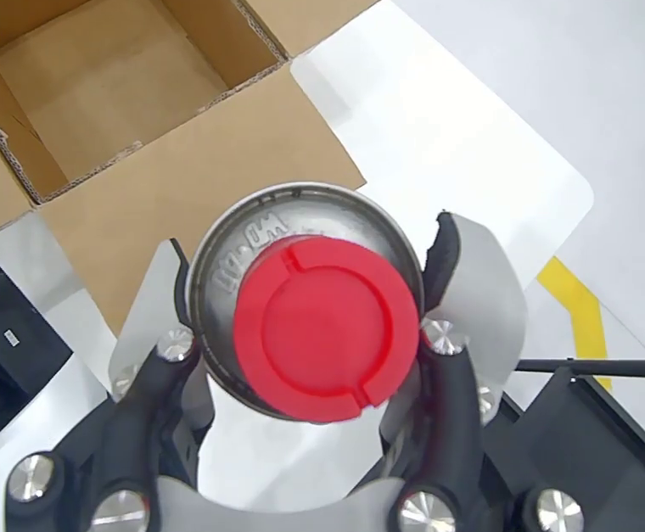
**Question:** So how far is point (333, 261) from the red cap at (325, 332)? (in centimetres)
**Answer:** about 1.3 centimeters

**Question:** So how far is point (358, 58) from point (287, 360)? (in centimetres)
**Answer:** about 54.5 centimeters

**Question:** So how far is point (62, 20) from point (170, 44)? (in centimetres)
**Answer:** about 13.7 centimeters

